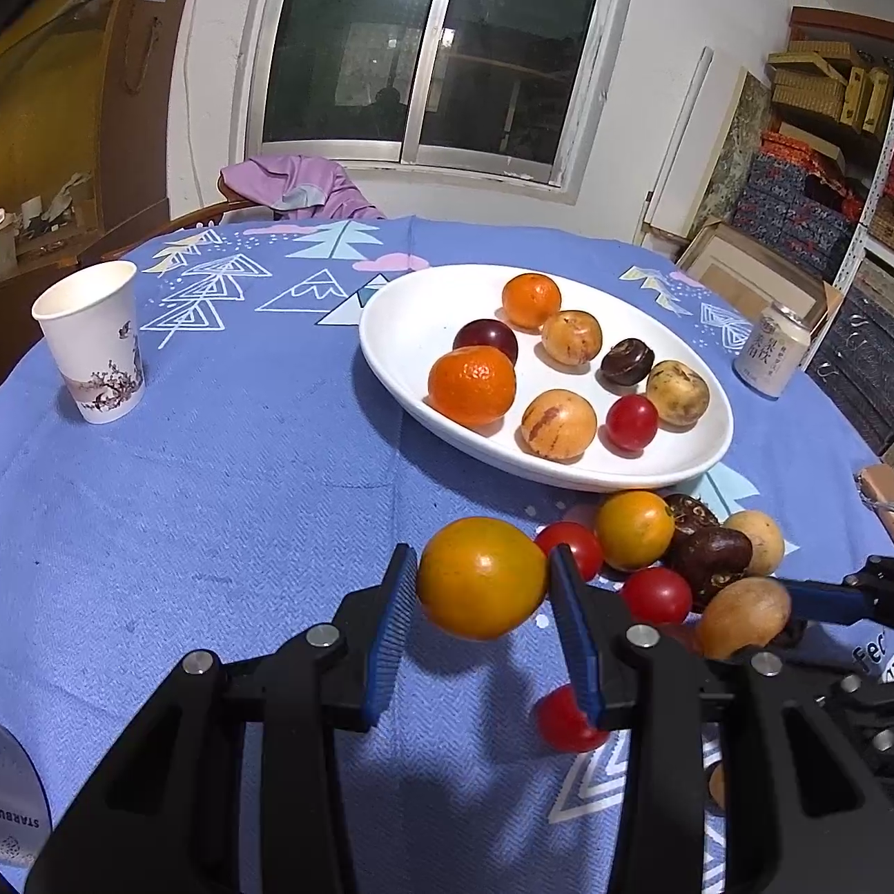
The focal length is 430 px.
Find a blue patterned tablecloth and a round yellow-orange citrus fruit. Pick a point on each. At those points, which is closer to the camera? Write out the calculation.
Blue patterned tablecloth: pixel (210, 494), depth: about 17.4 cm
Round yellow-orange citrus fruit: pixel (481, 578), depth: about 10.9 cm
Depths: 10.9 < 17.4
Closer to the camera: round yellow-orange citrus fruit
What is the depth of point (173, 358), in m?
0.240
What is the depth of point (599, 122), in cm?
107.5
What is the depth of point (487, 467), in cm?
22.3
